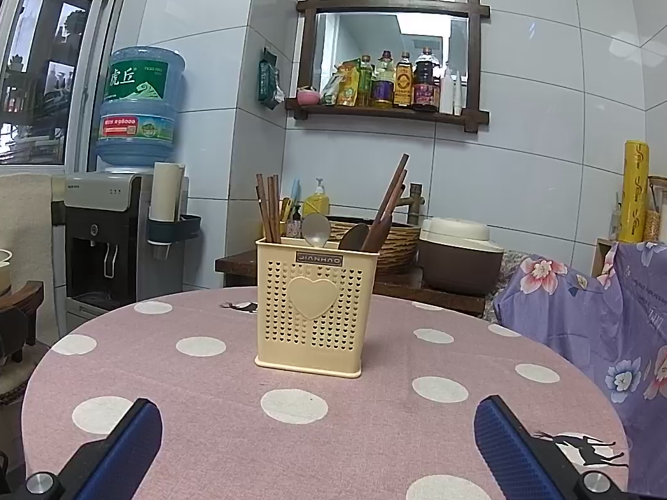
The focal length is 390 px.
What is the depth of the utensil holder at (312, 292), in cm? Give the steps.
Real size ≈ 13.1 cm
Edge pixels: (258, 299), (367, 315)
Size in the image = √((367 - 258)² + (315 - 299)²) = 110 px
Distance from the camera = focal length · real size / size in the image = 390 · 13.1 / 110 = 46.4 cm
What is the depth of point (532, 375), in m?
0.501
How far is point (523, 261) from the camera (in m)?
0.985
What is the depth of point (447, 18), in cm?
122.1
